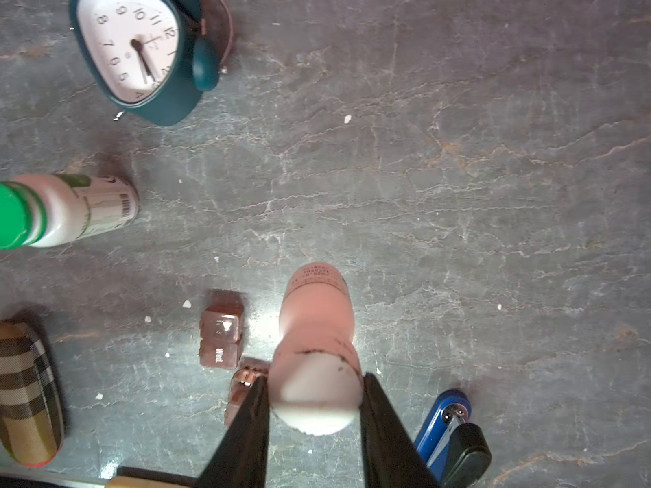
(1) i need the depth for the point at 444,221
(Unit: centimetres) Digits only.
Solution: 27.4
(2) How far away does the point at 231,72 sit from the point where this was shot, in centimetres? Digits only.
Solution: 24.3
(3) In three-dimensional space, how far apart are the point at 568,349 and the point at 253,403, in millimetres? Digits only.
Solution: 359
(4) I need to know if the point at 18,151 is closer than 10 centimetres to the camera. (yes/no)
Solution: No.
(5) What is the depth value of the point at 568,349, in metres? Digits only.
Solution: 0.304
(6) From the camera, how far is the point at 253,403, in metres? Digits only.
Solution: 0.079
